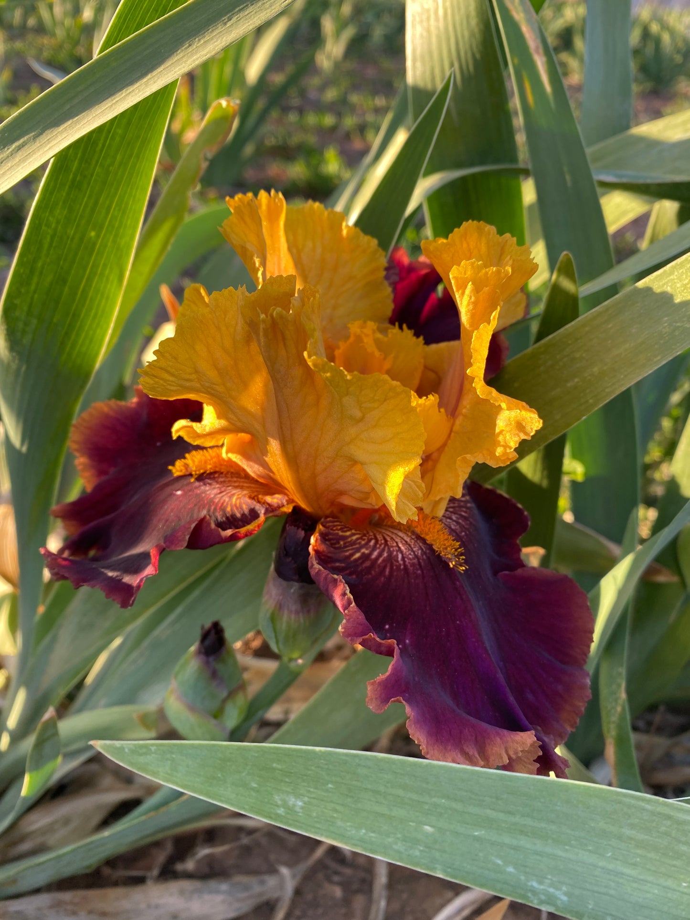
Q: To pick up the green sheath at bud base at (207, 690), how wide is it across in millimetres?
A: around 20 millimeters
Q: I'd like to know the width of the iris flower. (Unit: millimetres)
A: around 140 millimeters
